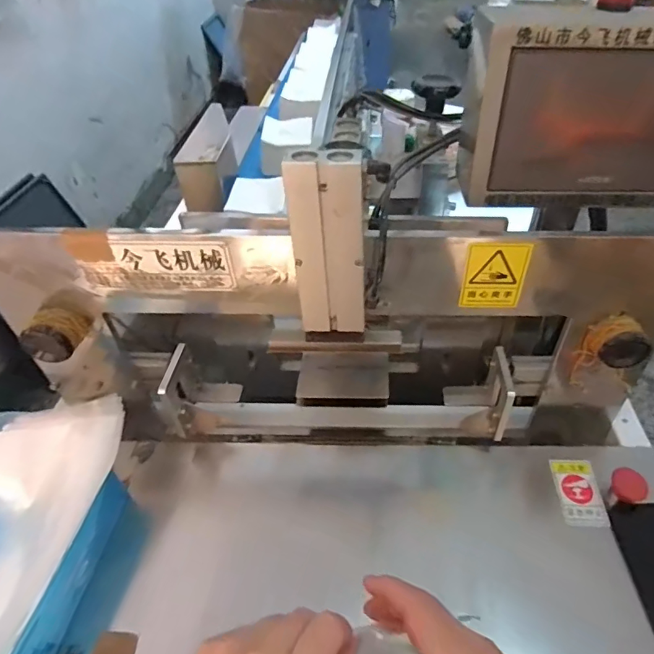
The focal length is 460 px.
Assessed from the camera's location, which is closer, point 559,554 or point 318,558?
point 559,554

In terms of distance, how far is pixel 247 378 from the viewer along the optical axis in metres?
0.739

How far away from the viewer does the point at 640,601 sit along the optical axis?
1.513 feet

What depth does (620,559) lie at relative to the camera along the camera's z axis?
0.489 metres

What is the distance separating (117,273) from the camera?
1.566 feet

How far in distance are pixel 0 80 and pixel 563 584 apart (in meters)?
1.900

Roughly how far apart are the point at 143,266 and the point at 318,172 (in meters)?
0.211

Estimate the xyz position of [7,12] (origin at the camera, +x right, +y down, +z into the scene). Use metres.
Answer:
(-0.933, -0.931, 1.411)

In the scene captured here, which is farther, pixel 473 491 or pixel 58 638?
pixel 473 491

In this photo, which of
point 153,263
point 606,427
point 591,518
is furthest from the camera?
point 606,427

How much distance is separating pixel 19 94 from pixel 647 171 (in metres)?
1.826

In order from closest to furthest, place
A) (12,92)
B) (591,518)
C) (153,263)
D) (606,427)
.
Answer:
1. (153,263)
2. (591,518)
3. (606,427)
4. (12,92)

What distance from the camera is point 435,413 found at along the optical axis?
0.642 metres

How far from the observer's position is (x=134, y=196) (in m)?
2.334

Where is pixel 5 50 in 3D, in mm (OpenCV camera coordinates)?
(-961, -841, 1456)

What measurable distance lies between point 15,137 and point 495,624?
1875 millimetres

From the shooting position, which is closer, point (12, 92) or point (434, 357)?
point (434, 357)

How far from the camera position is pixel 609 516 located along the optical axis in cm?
51.1

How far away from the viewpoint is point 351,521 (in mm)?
700

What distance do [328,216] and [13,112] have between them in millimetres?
1661

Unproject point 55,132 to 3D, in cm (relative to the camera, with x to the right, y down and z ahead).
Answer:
(-95.1, -69.5, 171.0)

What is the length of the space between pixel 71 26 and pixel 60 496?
6.015 ft

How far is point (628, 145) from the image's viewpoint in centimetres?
38.6
